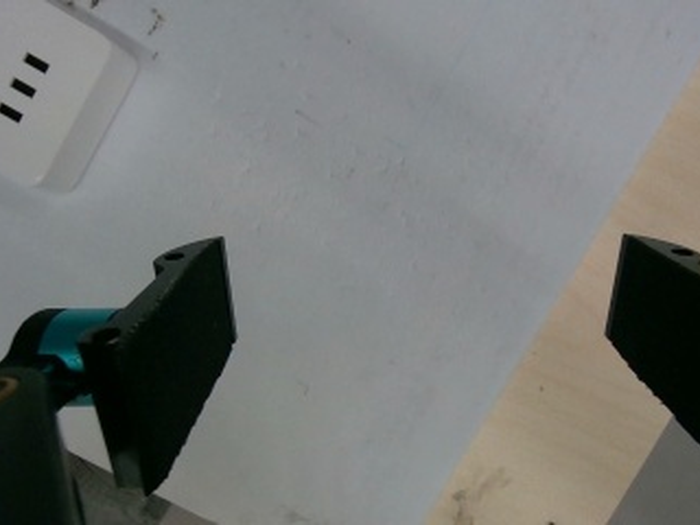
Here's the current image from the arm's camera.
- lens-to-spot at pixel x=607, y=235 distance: 11 in.
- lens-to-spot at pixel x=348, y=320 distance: 11 in.
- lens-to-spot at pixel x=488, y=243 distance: 11 in.
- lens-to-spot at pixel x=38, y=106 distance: 10 in.
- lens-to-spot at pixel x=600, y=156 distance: 11 in.
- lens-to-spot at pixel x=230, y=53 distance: 11 in.
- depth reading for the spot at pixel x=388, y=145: 11 in.
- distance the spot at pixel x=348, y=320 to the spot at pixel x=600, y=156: 7 in.
